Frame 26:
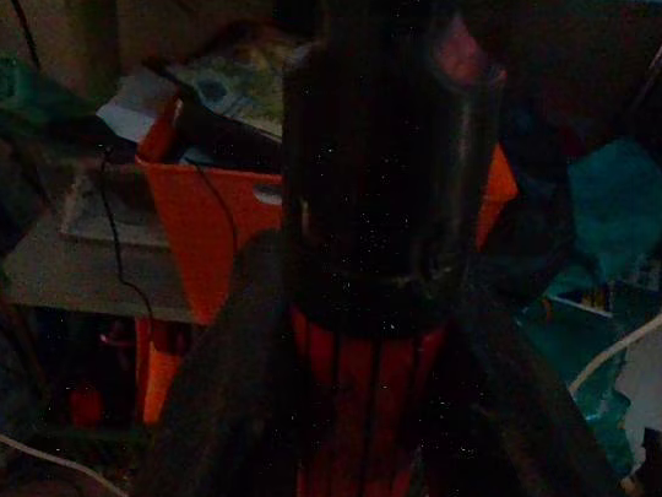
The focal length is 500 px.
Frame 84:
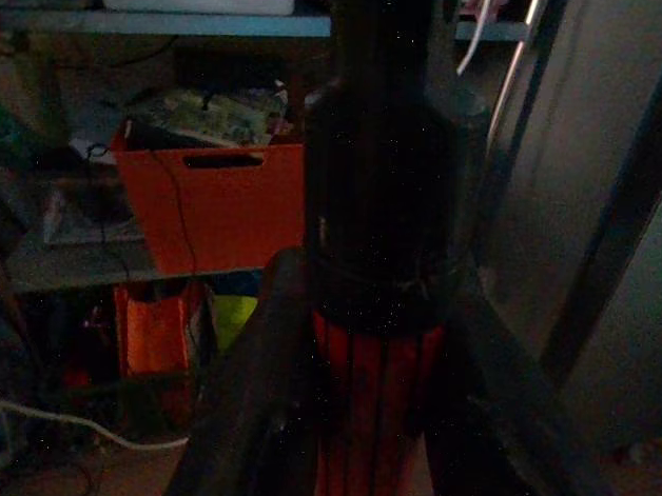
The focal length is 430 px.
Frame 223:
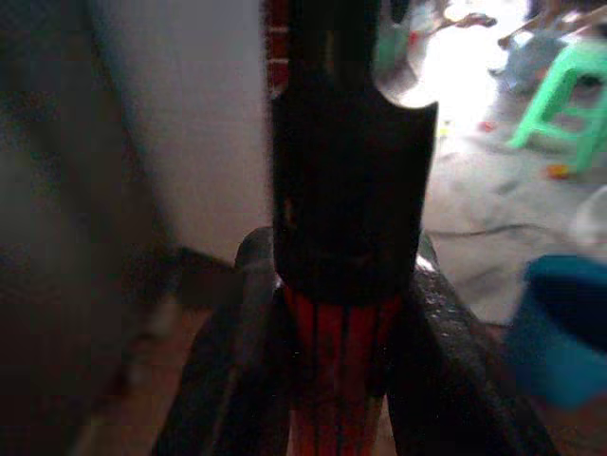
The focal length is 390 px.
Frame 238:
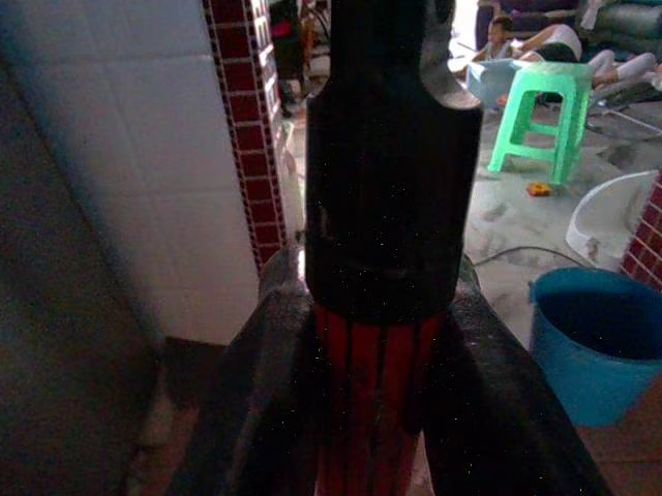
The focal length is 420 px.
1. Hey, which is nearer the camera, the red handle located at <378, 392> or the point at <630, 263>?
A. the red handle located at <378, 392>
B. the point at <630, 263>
A
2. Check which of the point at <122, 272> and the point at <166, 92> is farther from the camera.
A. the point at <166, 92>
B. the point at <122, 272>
B
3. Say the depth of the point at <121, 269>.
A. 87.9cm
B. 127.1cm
A
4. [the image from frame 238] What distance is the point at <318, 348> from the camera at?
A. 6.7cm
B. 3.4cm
A
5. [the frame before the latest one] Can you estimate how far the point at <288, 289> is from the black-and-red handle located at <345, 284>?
1.1cm.
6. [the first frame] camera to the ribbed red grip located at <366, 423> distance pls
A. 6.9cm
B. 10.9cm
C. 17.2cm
A
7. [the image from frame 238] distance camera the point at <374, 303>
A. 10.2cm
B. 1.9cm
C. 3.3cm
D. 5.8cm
D
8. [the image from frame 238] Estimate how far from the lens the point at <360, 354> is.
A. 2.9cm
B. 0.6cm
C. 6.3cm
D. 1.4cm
C
